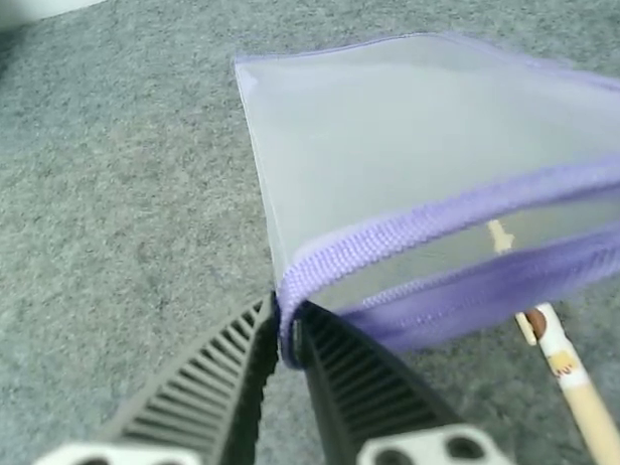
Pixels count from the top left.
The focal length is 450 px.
- How far is point x=553, y=124 away from the pouch seen at x=417, y=151? I need it in cm.
- roughly 6.9 centimeters
- Give me the depth of the pouch seen at x=417, y=151. I need it in cm.
- roughly 23.0 centimeters
- Give me the range from the camera to point x=553, y=124. I need it in cm.
- roughly 22.9 centimeters
